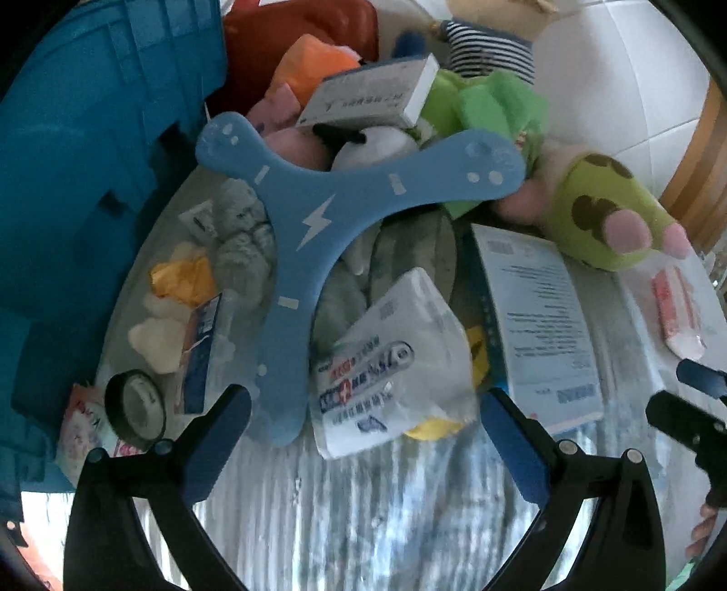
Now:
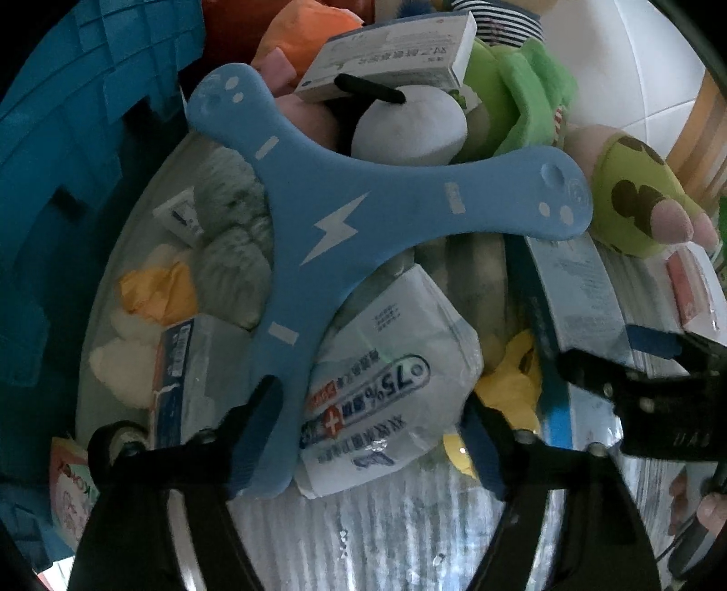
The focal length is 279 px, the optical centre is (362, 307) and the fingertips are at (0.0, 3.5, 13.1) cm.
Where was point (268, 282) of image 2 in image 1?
[266, 272]
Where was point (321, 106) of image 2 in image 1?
[313, 137]
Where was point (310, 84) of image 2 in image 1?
[305, 121]
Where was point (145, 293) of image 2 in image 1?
[174, 281]
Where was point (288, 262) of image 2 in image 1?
[287, 250]
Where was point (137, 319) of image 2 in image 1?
[169, 302]
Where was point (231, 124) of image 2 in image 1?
[231, 160]
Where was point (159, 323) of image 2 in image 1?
[187, 305]
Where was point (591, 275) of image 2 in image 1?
[549, 280]
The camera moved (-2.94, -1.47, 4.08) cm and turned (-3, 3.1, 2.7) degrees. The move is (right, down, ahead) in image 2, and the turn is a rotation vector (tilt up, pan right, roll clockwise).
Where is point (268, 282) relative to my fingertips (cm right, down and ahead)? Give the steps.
Same point in image 1: (266, 272)
Lens distortion: too large to triangulate
Depth by eye: about 11.1 cm
Right of the camera: about -3.9 cm
Down from the camera: about -1.1 cm
From the fingertips = (right, down, depth) - fingertips = (-3.9, -1.1, 11.1) - (0.0, 3.5, 13.1) = (-3.9, -4.6, -2.0) cm
Would the fingertips close on that exact spot? no
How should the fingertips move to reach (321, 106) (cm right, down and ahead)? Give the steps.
Same point in image 1: (313, 137)
Lens distortion: too large to triangulate
Depth by eye: about 14.2 cm
Right of the camera: about -2.7 cm
Down from the camera: about -12.8 cm
From the fingertips = (right, down, depth) - fingertips = (-2.7, -12.8, 14.2) - (0.0, 3.5, 13.1) = (-2.7, -16.3, 1.1) cm
Would the fingertips close on that exact spot? no
